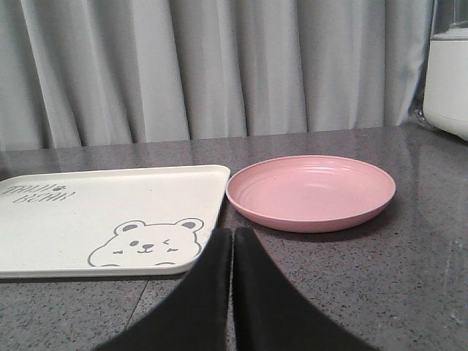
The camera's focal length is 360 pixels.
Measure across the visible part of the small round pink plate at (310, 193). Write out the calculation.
Actual size ≈ 18.8 cm
Endpoints: (226, 193), (394, 193)
Size in pixels = 394 − 226 = 168 px
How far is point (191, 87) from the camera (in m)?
0.78
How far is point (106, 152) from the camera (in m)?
0.77
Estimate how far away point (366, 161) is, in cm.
57.0
